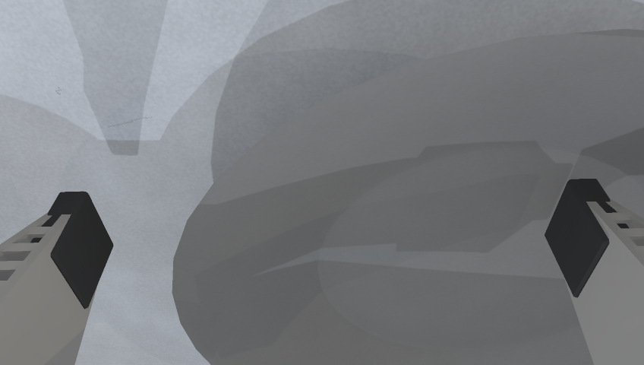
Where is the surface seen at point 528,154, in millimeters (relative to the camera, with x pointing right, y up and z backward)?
(46, 6, -105)

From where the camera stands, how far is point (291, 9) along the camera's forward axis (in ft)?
0.290

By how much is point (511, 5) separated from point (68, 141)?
0.332ft

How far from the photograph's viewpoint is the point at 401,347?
0.543 ft

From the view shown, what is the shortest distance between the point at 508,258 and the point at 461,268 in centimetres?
1.3

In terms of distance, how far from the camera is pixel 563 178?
0.358 feet

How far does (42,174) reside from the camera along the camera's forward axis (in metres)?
0.121

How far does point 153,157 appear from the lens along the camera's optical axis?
115 mm

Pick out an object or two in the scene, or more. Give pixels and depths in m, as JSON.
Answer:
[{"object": "plate", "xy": [417, 212], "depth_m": 0.119}]

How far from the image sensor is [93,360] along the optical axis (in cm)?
19.2

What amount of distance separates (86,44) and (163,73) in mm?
16

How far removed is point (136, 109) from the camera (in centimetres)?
10.6

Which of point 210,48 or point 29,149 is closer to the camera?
point 210,48

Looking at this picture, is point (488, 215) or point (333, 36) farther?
point (488, 215)

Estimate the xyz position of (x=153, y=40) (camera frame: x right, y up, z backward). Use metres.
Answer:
(-0.034, 0.028, -0.094)

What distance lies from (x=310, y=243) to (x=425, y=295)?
43 mm

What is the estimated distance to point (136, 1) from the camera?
0.290 ft

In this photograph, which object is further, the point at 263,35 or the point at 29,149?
the point at 29,149
